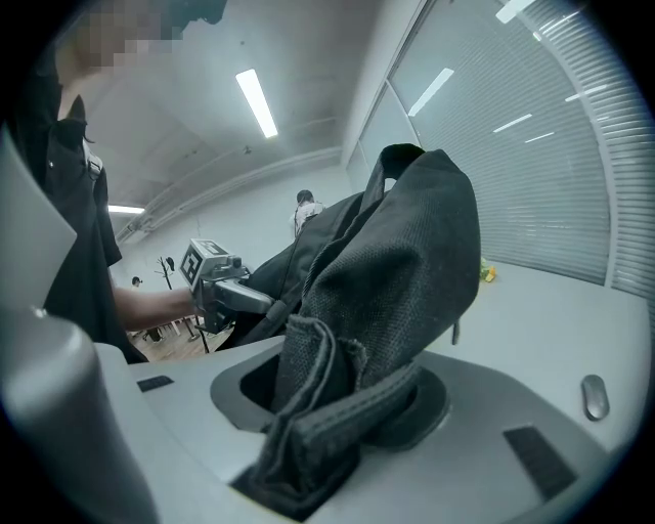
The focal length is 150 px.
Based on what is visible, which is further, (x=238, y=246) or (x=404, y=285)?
(x=238, y=246)

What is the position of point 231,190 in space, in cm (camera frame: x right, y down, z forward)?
(-227.0, -164.1, 312.7)

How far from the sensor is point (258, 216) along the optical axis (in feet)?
10.61

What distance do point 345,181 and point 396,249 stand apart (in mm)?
3535

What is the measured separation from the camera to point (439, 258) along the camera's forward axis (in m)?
0.07

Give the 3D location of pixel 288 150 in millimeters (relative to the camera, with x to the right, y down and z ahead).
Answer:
(-826, -2263, 2756)

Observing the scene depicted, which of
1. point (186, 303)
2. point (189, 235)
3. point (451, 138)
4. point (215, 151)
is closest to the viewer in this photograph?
point (186, 303)

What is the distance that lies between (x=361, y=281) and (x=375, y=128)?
2.17 m

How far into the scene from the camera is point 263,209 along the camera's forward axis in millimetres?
3216

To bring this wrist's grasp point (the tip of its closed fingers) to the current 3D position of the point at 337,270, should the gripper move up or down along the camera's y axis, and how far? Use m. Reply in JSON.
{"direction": "up", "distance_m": 0.048}

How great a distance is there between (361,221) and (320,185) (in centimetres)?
344.2

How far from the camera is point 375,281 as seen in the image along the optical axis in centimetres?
7.5

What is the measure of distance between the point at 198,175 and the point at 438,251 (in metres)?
4.10

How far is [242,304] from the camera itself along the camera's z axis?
0.652 ft

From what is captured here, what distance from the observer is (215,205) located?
3.18m

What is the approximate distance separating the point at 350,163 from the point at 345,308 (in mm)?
3224

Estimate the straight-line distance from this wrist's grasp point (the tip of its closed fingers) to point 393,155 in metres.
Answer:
0.18

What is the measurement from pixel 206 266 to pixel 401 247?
264 mm

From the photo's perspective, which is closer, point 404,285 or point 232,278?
point 404,285

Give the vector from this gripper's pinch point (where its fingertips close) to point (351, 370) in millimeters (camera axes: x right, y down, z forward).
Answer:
(18, 0, -42)

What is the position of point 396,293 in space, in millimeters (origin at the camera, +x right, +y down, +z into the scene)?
(34, 16, 71)

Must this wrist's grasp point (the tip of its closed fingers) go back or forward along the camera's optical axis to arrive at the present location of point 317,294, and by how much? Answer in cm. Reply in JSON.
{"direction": "back", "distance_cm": 2.7}

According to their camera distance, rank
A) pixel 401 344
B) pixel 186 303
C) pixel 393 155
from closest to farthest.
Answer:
pixel 401 344, pixel 393 155, pixel 186 303

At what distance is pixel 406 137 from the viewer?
1.07 meters

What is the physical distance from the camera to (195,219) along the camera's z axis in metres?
3.21

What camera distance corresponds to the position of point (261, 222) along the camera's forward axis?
3.25 m

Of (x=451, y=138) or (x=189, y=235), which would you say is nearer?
(x=451, y=138)
